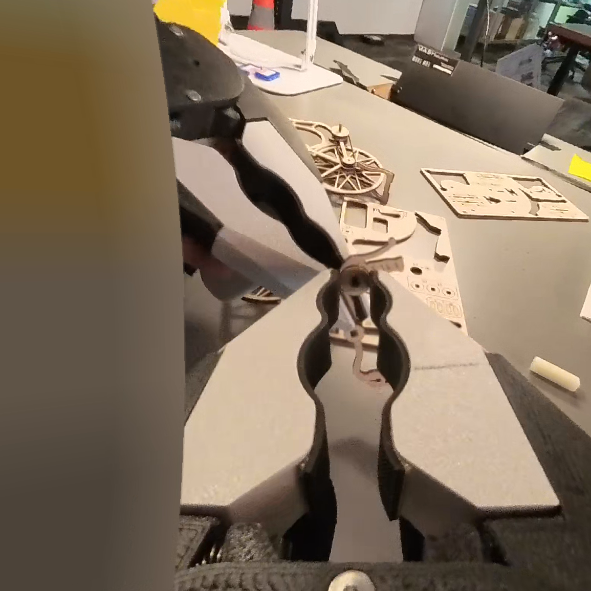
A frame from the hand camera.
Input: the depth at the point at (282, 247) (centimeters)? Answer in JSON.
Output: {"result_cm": 16.2}
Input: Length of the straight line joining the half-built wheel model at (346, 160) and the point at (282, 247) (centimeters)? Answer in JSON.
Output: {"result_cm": 22.6}
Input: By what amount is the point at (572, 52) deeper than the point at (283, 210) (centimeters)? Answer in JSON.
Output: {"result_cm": 180.8}
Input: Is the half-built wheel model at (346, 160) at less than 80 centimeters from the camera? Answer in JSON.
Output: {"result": true}
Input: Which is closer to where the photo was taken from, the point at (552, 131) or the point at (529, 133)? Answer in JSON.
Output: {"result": "point at (529, 133)"}
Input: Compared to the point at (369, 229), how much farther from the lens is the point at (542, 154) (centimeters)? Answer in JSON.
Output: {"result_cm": 21.6}
